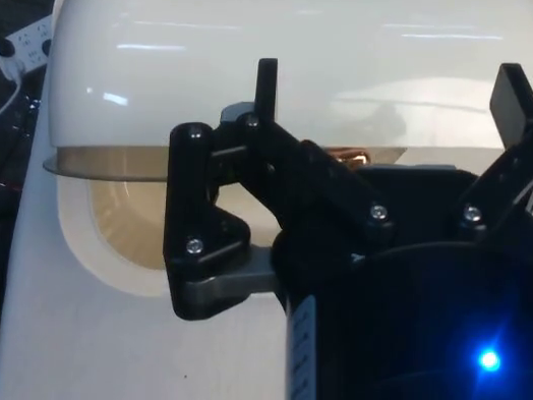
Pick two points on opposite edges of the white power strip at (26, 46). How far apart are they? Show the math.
Real span ≈ 8.9 cm
Endpoints: (18, 30), (38, 67)
Span in the image = √((38 − 18)² + (67 − 30)²) = 42 px
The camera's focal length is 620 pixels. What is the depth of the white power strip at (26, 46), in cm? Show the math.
Distance = focal length × real span / span in the image = 620 × 8.9 / 42 = 131.4 cm
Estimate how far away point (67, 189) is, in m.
0.45
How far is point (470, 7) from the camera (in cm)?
34.0
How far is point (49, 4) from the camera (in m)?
1.37
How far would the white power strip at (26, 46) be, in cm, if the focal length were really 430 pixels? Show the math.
Distance = focal length × real span / span in the image = 430 × 8.9 / 42 = 91.1 cm
